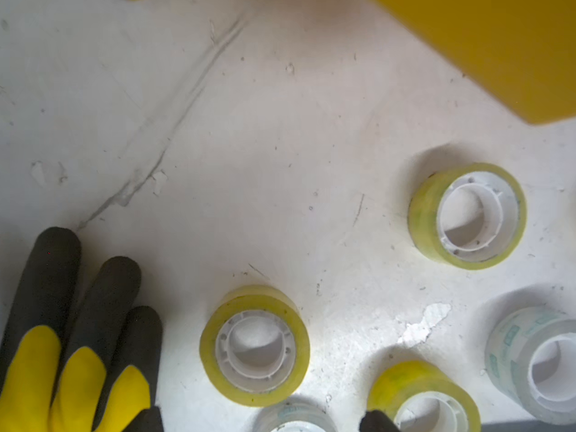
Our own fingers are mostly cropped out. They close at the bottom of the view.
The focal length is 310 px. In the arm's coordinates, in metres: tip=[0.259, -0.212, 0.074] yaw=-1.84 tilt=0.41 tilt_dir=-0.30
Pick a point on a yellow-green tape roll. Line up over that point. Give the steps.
Yellow-green tape roll: at (255, 338)
Going straight down, the gripper lands at: (264, 354)
Offset right in the picture ≈ -0.004 m
Offset up in the picture ≈ 0.007 m
Picture right, in the arm's axes = (cos(yaw), sin(yaw)) = (cos(-1.84), sin(-1.84)) = (-0.266, -0.964)
Picture up, in the arm's axes = (-sin(yaw), cos(yaw)) = (0.964, -0.266)
Move = offset right × picture right + offset up × picture up = -0.004 × (-0.266, -0.964) + 0.007 × (0.964, -0.266) = (0.008, 0.002) m
Target = tip + move = (0.259, -0.212) + (0.008, 0.002) = (0.267, -0.210) m
Length of the move = √(0.008² + 0.002²) = 0.008 m
Already lined up (within 0.02 m)? 0.008 < 0.02, so yes
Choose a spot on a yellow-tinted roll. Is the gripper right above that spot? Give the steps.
Yellow-tinted roll: at (414, 391)
Going straight down, the gripper lands at: (264, 354)
Offset right in the picture ≈ 0.067 m
Offset up in the picture ≈ -0.011 m
Picture right, in the arm's axes = (cos(yaw), sin(yaw)) = (cos(-1.84), sin(-1.84)) = (-0.266, -0.964)
Picture up, in the arm's axes = (-sin(yaw), cos(yaw)) = (0.964, -0.266)
Move = offset right × picture right + offset up × picture up = 0.067 × (-0.266, -0.964) + (-0.011) × (0.964, -0.266) = (-0.028, -0.062) m
Target = tip + move = (0.259, -0.212) + (-0.028, -0.062) = (0.231, -0.274) m
Length of the move = √((-0.028)² + (-0.062)²) = 0.068 m
Lined up (within 0.02 m)? 0.068 ≥ 0.02, so no
